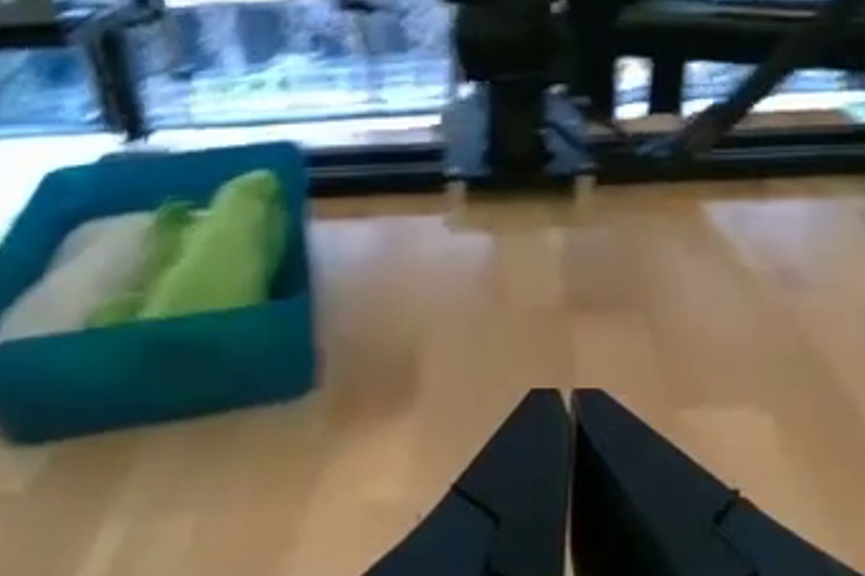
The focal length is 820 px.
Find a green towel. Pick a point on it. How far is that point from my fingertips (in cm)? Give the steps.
Where the fingertips would meet: at (573, 428), depth ≈ 11.0 cm
Green towel: at (232, 247), depth ≈ 49.5 cm
Ahead = object depth - fingertip depth = 49.5 - 11.0 = 38.5 cm
Right of the fingertips ≈ -17.0 cm
Down from the fingertips ≈ -4.2 cm
Total distance = sqrt(ahead^2 + right^2 + down^2) = sqrt(38.5^2 + (-17.0)^2 + (-4.2)^2) = 42.3 cm
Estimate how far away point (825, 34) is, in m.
0.650
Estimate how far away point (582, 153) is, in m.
0.702
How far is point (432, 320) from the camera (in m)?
0.525
